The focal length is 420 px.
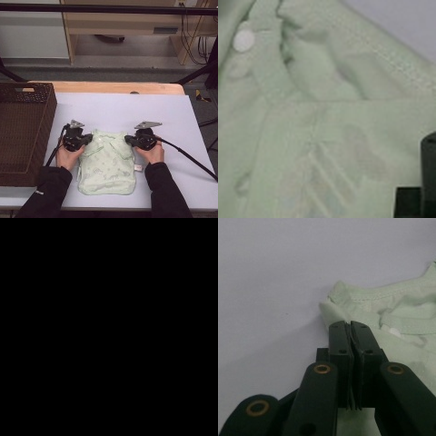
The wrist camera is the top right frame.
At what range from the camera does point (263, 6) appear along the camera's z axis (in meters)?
0.173

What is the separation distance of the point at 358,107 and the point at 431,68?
0.024 m

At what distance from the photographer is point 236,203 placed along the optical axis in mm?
106

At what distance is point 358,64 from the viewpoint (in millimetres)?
132

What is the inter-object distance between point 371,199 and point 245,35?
90mm

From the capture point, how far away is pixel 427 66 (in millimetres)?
120

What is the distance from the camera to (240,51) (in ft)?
0.514

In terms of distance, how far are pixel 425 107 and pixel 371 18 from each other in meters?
0.065

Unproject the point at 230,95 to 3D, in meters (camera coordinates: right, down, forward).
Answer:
(-0.029, -0.004, 0.142)

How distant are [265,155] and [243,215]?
17mm

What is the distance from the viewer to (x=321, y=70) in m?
0.138

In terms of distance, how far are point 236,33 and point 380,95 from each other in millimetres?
72

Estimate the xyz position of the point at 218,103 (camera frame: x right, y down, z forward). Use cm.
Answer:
(-3.2, -0.2, 14.1)

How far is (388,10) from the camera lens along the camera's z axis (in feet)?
0.526

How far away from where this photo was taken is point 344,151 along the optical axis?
0.105m

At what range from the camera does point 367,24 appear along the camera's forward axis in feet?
0.487

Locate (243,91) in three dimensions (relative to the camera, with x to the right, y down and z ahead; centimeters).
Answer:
(-2.5, -0.5, 14.1)

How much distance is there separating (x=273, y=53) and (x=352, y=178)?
6.5 centimetres
